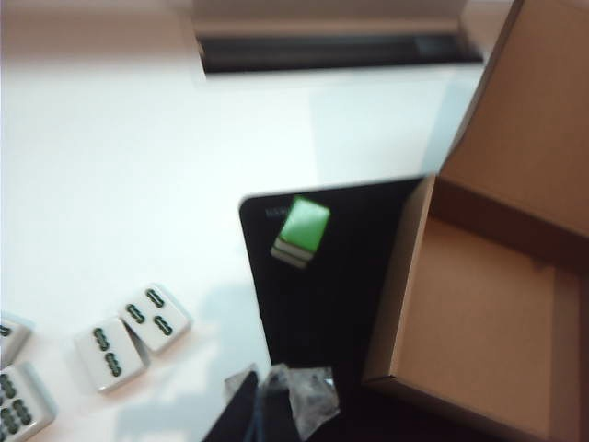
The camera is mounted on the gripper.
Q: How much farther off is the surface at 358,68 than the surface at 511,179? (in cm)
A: approximately 13.6 cm
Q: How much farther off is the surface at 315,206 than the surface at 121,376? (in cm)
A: approximately 6.4 cm
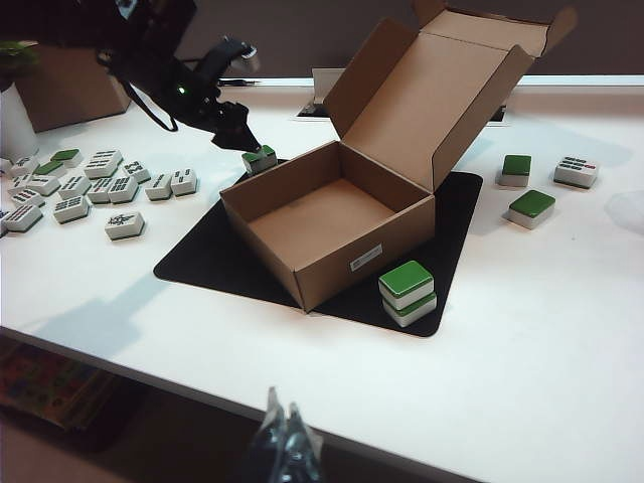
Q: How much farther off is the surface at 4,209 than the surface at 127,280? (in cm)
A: approximately 19.0 cm
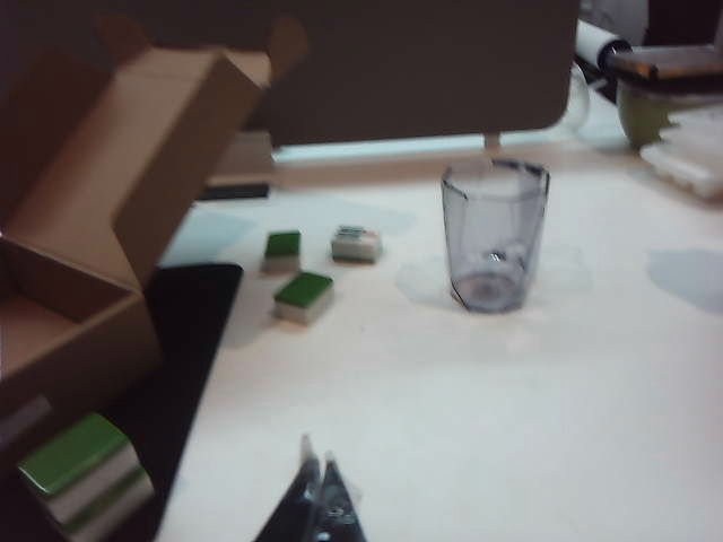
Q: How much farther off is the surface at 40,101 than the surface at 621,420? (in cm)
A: approximately 12.7 cm
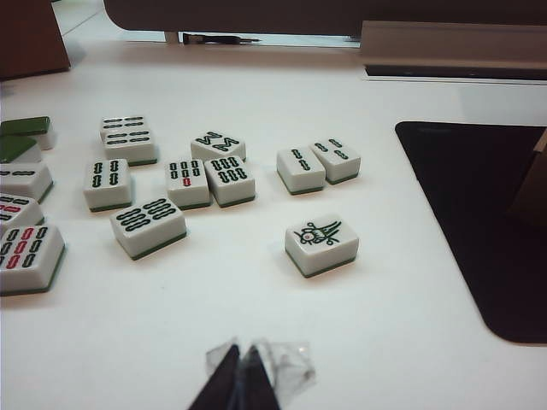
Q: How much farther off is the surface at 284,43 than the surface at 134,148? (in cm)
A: approximately 34.2 cm
